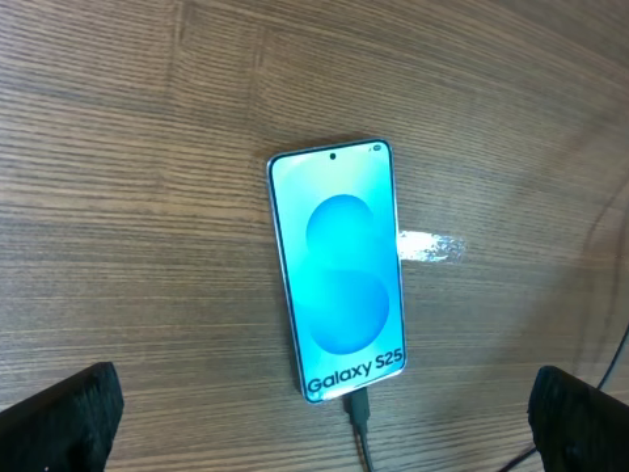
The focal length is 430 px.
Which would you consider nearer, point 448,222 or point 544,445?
point 544,445

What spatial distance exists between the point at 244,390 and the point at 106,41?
0.597ft

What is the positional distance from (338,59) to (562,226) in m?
0.215

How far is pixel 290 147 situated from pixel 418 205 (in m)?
0.088

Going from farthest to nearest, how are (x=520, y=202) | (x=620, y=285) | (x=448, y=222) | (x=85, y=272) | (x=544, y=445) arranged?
(x=620, y=285)
(x=520, y=202)
(x=448, y=222)
(x=85, y=272)
(x=544, y=445)

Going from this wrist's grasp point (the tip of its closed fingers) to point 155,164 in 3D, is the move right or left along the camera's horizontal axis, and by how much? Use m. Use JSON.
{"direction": "left", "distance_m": 0.075}

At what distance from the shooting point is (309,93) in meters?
0.215

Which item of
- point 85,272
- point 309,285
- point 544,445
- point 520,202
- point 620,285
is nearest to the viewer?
point 544,445

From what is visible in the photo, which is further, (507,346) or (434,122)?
(507,346)

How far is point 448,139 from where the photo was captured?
254 millimetres

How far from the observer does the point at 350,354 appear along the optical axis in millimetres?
247

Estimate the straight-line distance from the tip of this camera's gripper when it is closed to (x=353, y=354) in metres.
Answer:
0.157

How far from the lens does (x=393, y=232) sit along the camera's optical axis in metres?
0.241

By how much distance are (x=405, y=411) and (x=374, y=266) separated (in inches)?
4.60

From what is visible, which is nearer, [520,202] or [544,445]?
[544,445]

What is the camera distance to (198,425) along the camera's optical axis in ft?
0.758

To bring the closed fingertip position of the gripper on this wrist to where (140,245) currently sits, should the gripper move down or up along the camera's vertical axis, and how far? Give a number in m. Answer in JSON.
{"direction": "up", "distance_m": 0.029}

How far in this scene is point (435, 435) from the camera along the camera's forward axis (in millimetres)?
306

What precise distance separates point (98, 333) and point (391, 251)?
0.155 m

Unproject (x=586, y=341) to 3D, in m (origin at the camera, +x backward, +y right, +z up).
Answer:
(-0.355, 0.236, -0.091)

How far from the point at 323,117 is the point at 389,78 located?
0.045 m

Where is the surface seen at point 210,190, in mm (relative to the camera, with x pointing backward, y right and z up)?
(-206, -50, 22)

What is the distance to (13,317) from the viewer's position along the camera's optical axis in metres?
0.186

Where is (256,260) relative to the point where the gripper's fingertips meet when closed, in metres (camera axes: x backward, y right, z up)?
(-0.128, -0.033, 0.021)

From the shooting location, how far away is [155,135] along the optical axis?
0.630 ft

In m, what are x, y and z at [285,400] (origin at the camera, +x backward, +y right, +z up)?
(-0.249, -0.017, -0.096)

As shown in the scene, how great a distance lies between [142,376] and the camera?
0.213 meters
